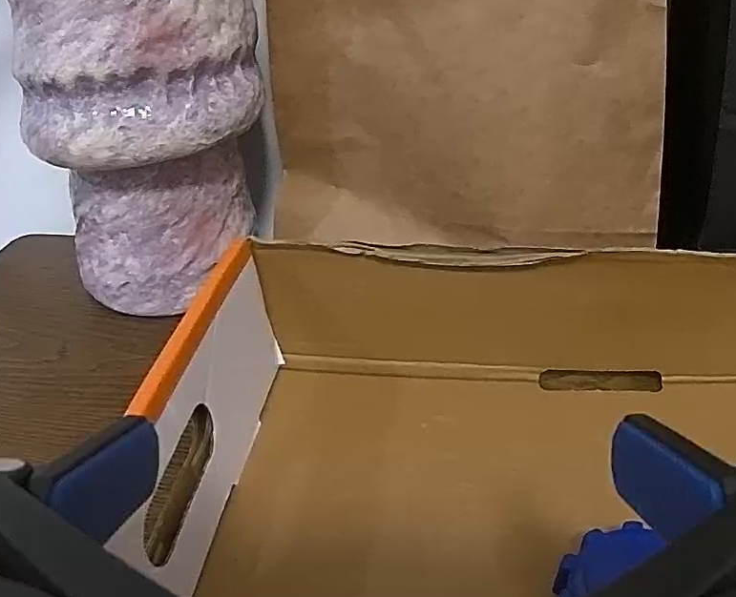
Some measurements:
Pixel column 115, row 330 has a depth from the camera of 0.38 m.
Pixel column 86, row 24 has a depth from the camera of 0.29 m.
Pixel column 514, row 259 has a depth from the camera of 0.30 m.
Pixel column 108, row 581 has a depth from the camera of 0.07 m.
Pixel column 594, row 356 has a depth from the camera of 0.32 m.
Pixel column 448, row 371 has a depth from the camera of 0.33 m.
